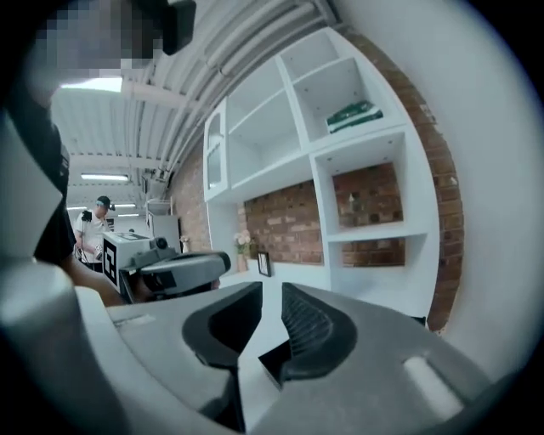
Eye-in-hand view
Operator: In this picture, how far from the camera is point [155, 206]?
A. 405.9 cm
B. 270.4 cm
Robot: B
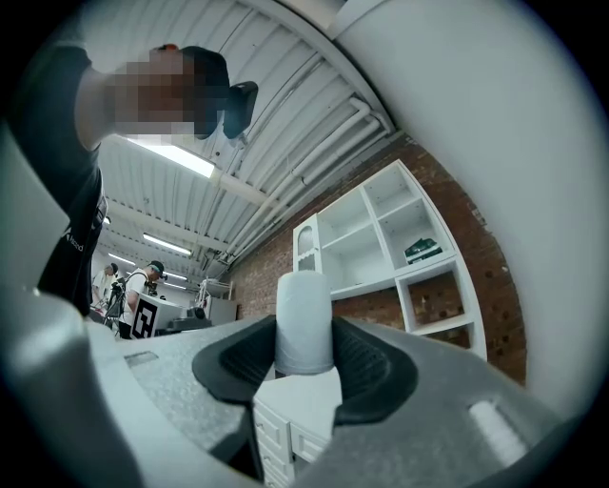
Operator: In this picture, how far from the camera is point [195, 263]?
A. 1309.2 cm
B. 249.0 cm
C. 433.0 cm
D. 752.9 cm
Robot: C
